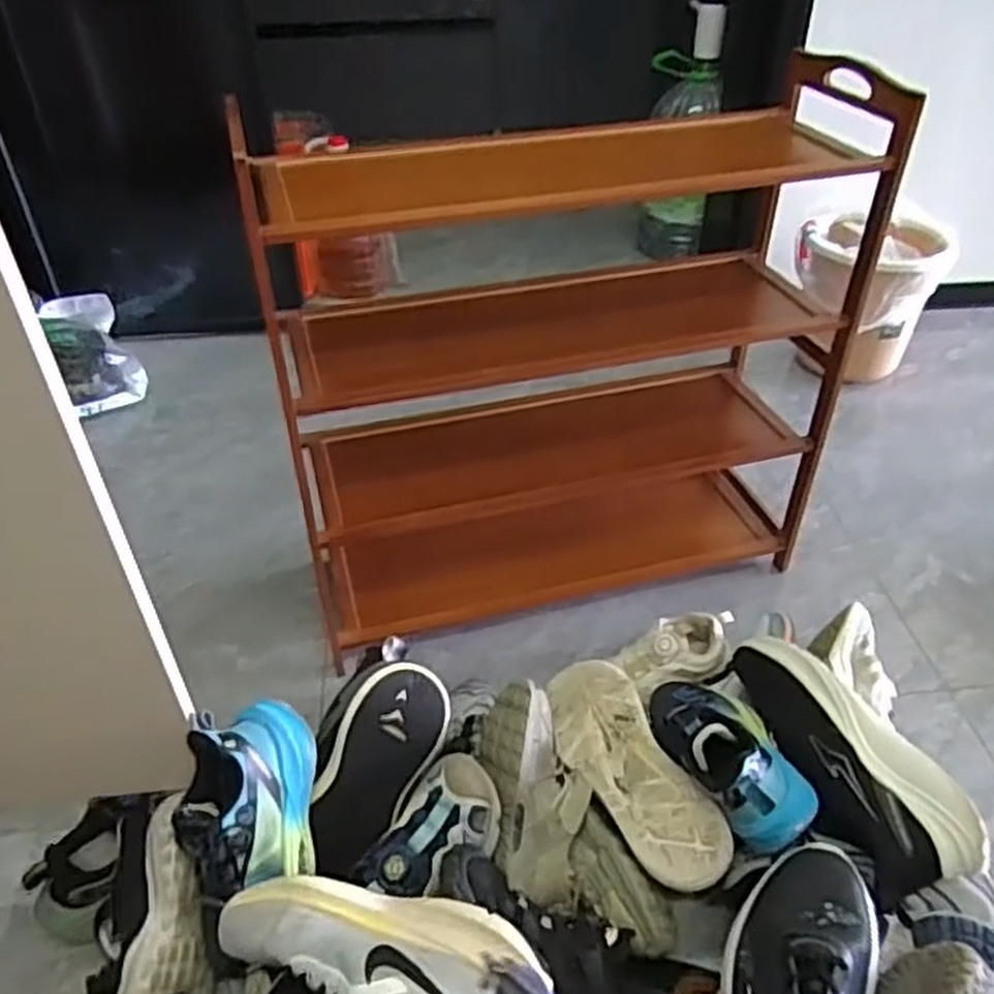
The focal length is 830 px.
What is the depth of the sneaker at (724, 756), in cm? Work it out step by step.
Opposite edges: (669, 681), (798, 840)
True size parallel to the image plane ≈ 21.1 cm
Size in the image = sqrt((798 - 669)^2 + (840 - 681)^2) = 205 px
Distance = focal length * true size / size in the image = 830 * 21.1 / 205 = 85.4 cm
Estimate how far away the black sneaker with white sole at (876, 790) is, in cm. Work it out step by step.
Opposite edges: (755, 637), (950, 879)
True size parallel to the image plane ≈ 30.9 cm
Size in the image = sqrt((950 - 755)^2 + (879 - 637)^2) = 311 px
Distance = focal length * true size / size in the image = 830 * 30.9 / 311 = 82.5 cm
